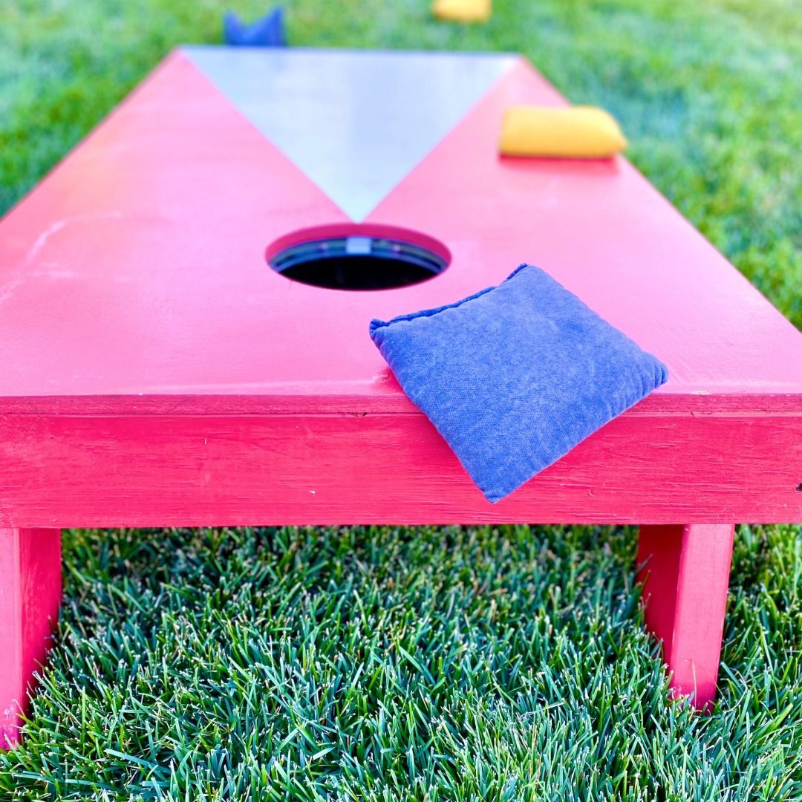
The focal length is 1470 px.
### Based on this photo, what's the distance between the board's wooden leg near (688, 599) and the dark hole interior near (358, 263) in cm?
about 44.6 cm

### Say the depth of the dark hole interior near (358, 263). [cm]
about 125.9 cm

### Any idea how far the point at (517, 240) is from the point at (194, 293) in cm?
about 25.2 cm

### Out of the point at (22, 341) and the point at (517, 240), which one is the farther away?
the point at (517, 240)

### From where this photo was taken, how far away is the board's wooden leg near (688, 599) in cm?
about 96.2 cm

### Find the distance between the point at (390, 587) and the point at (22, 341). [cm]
about 31.0 cm

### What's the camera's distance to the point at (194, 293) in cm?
about 100.6 cm

